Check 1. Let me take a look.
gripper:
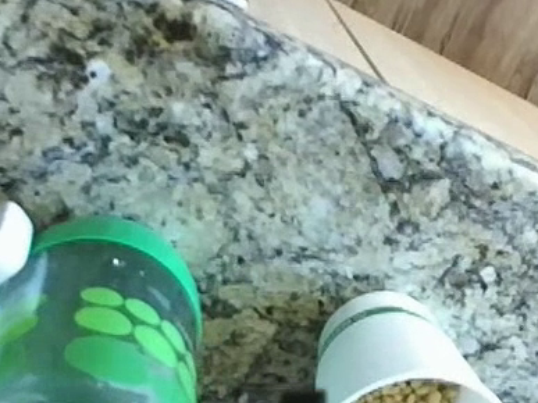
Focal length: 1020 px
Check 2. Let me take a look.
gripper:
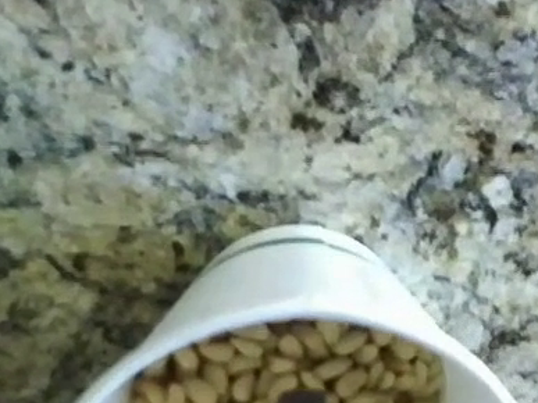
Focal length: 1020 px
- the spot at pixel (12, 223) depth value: 26.9 centimetres.
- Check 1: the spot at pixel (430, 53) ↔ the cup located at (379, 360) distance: 94.8 centimetres.
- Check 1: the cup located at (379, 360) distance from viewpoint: 41.4 centimetres.
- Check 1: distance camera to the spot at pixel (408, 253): 49.6 centimetres.
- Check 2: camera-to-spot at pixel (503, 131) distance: 26.4 centimetres.
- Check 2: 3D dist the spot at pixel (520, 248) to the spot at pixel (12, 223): 13.1 centimetres.
